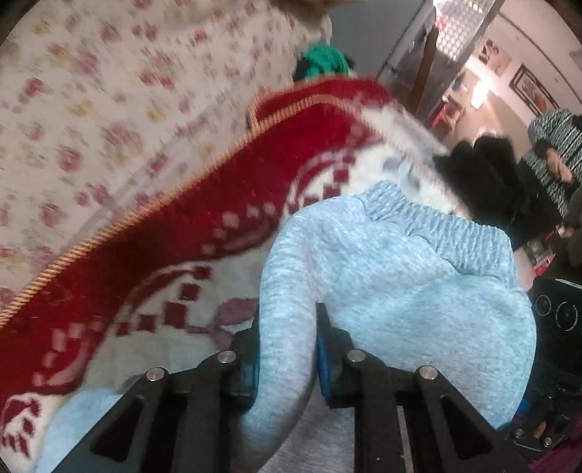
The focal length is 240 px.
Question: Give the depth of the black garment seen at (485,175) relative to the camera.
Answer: About 29 cm.

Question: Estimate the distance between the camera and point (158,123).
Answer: About 24 cm.

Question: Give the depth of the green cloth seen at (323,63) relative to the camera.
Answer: About 42 cm.

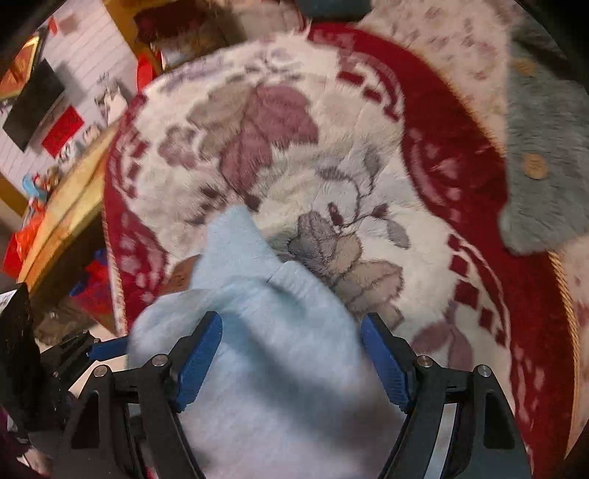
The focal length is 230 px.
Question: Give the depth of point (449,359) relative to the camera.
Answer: About 13 cm.

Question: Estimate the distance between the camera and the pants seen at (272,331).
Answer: About 12 cm.

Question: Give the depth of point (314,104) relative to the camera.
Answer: About 20 cm.

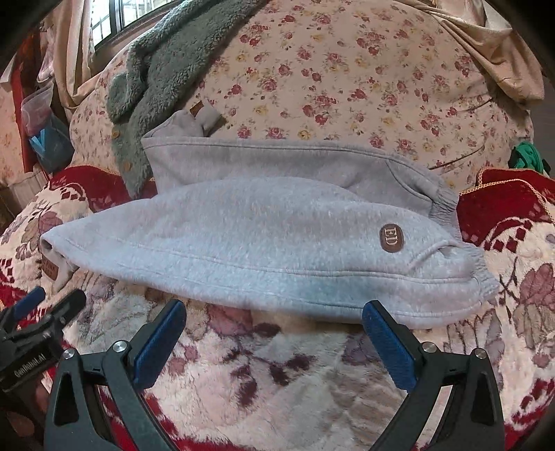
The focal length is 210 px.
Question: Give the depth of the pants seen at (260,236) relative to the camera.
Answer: About 27 cm.

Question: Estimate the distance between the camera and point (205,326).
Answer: About 20 cm.

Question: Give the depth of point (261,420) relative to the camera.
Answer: About 13 cm.

